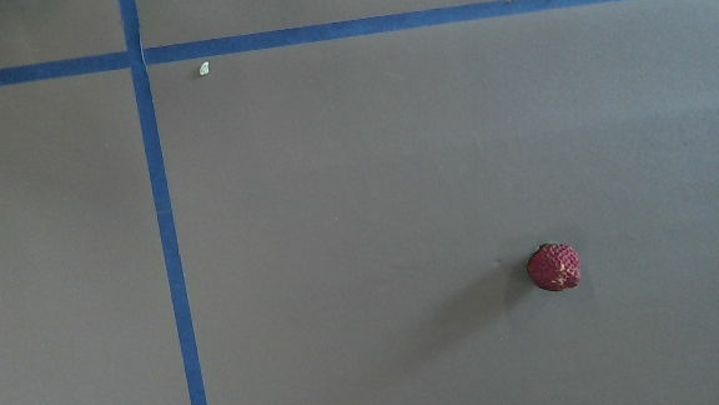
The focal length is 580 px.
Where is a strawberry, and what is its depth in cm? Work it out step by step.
Position in the image: (553, 266)
Edge pixels: (553, 243), (553, 290)
Span in pixels = 290 - 243 = 47 px
Actual span ≈ 3.0 cm
Depth = focal length × actual span / span in pixels = 580 × 3.0 / 47 = 37.0 cm
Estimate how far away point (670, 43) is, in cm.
37.7
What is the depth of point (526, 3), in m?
0.367
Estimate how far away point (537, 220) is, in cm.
37.9
